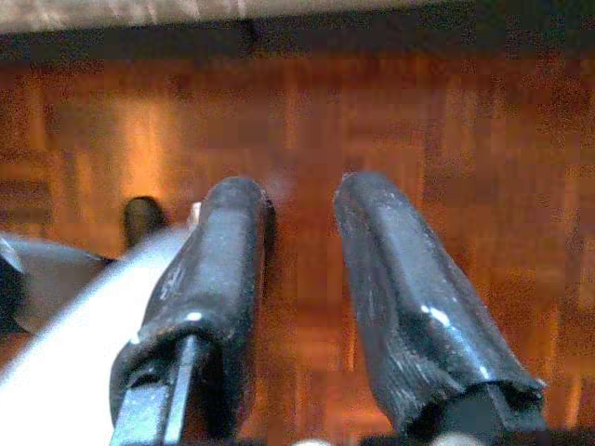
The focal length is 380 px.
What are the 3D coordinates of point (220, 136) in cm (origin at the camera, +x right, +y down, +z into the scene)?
(-12.7, -14.5, 63.8)

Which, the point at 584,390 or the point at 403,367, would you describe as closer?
the point at 403,367

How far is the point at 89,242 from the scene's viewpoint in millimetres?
686

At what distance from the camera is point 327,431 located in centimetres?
72.3

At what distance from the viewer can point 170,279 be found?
0.062m

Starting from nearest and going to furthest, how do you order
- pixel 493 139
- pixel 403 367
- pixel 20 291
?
pixel 403 367
pixel 20 291
pixel 493 139

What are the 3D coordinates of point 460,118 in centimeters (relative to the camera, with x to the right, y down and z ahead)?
(27.8, -17.1, 61.8)

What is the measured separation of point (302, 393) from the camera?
0.712m

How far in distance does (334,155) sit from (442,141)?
7.28 inches

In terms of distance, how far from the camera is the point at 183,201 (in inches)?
25.90

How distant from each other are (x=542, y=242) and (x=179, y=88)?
68.1 centimetres

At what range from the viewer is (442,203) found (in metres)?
0.641

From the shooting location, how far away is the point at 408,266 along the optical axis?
0.061 metres

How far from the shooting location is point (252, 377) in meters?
0.065

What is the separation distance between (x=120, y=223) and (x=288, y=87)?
1.261 feet

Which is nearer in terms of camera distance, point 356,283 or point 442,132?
point 356,283

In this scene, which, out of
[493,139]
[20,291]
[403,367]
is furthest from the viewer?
[493,139]

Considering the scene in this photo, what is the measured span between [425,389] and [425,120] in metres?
0.627

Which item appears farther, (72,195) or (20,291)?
(72,195)

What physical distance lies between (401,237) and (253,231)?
2.7 cm

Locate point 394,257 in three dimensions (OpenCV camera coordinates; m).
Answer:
(0.017, 0.006, 0.063)

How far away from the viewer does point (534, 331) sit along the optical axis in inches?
26.64

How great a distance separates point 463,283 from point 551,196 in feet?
2.313
